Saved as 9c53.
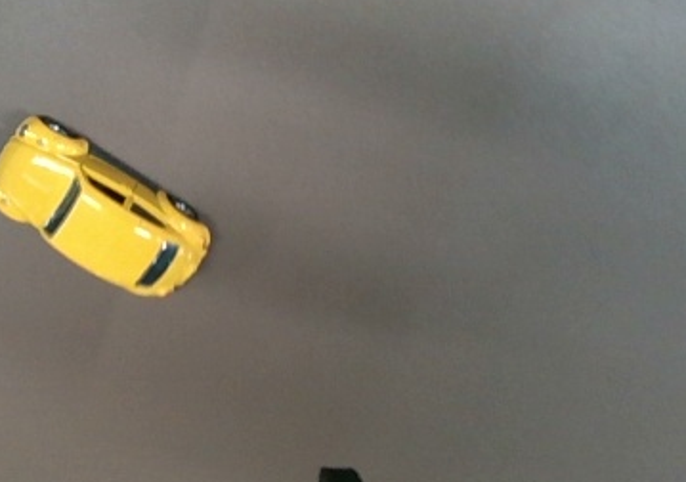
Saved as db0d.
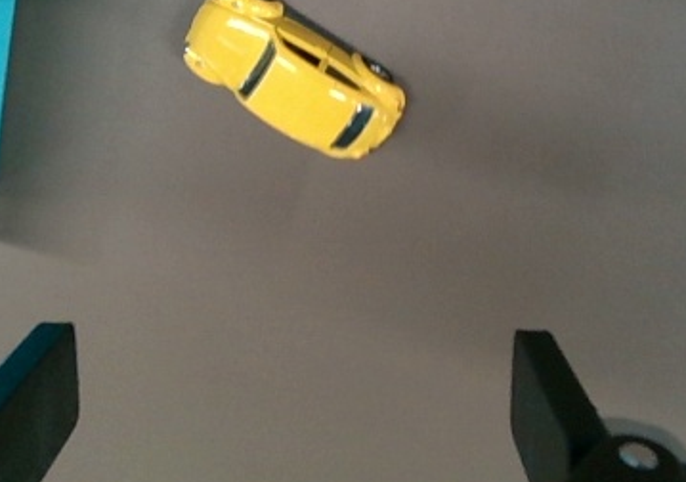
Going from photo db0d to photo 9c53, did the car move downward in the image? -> yes
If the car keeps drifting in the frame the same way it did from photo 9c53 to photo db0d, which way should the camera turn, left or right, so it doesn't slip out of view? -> right
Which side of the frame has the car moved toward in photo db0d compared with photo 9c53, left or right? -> right
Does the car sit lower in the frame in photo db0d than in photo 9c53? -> no
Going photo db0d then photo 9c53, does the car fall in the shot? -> yes
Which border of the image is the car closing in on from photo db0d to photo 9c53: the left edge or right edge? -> left edge
